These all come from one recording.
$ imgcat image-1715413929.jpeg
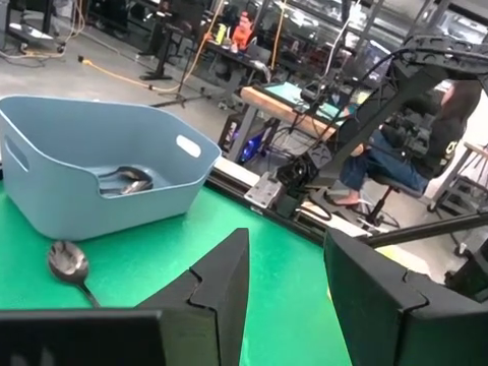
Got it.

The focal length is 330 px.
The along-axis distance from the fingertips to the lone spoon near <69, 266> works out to 203 millimeters.
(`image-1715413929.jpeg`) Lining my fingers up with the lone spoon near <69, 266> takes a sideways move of 213 millimeters to the left.
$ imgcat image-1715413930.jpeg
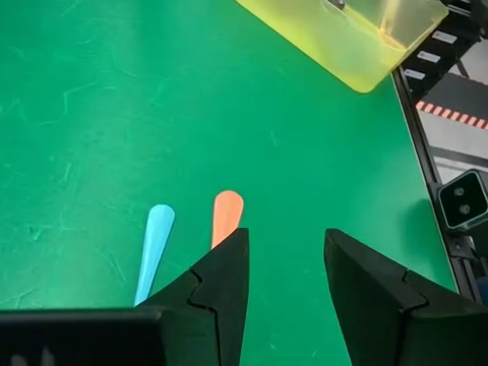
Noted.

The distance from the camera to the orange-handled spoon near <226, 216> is 246 millimeters.
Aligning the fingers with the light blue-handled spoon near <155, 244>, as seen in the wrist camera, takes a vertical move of 56 millimeters down.
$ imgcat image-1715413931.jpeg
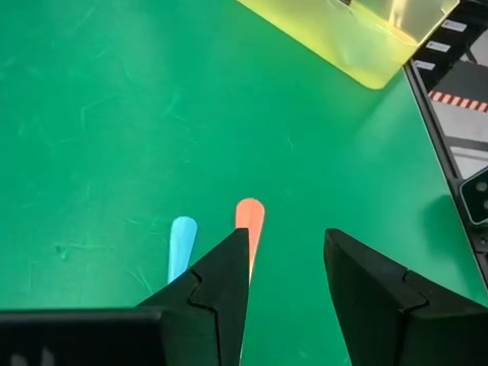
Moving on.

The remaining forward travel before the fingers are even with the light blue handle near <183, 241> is 102 millimeters.
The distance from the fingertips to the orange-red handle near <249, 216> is 141 millimeters.
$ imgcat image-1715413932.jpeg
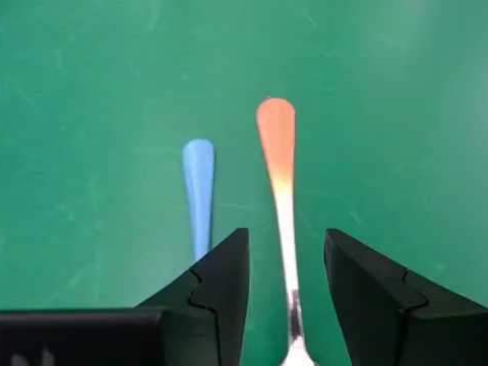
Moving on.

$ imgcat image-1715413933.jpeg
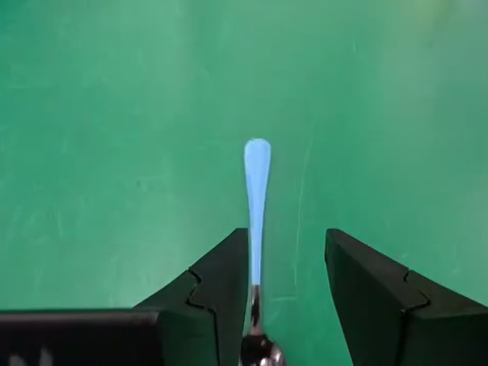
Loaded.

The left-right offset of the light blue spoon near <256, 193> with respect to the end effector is 11 millimeters to the left.
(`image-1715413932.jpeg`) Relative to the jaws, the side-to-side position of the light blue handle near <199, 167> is 42 millimeters to the left.
